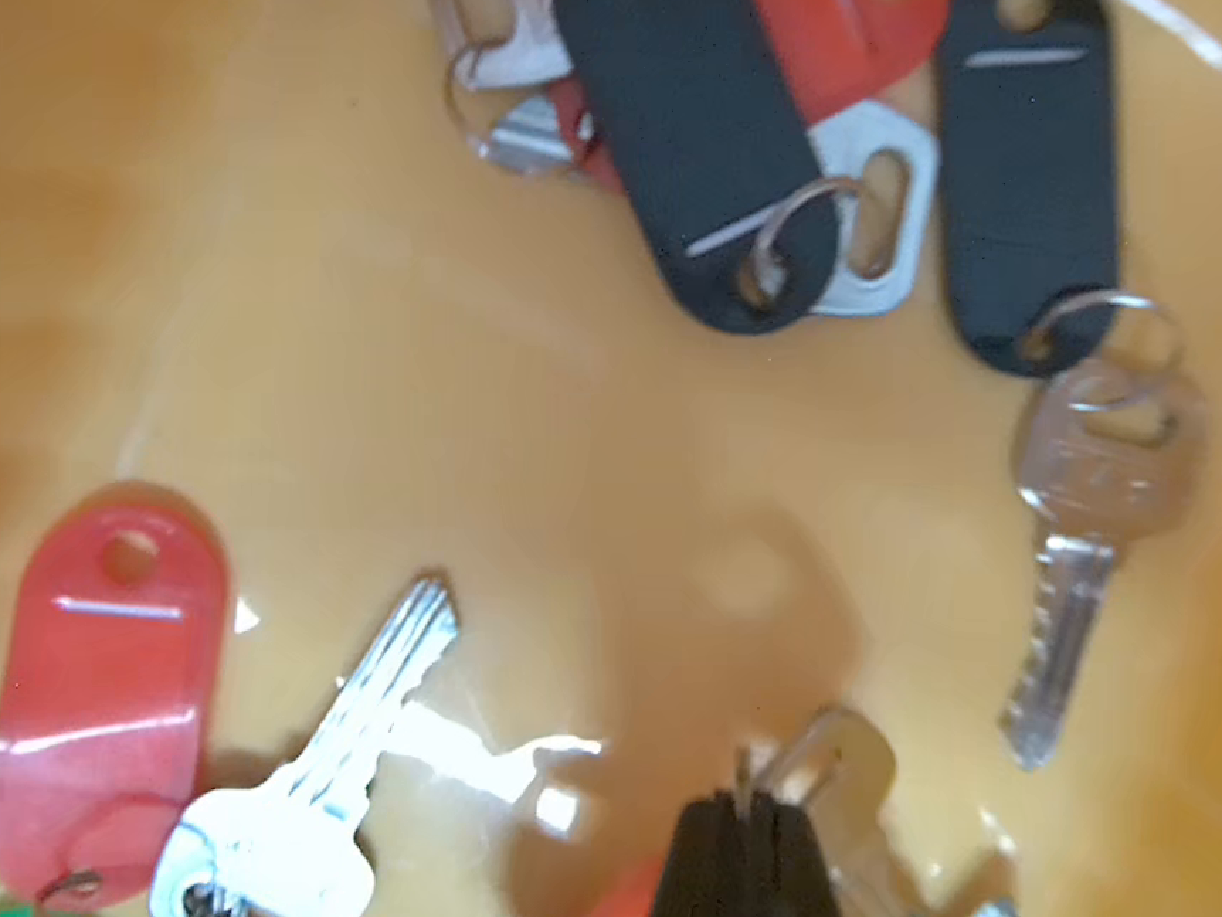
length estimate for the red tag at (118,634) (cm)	5.0
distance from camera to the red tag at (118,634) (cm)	11.5
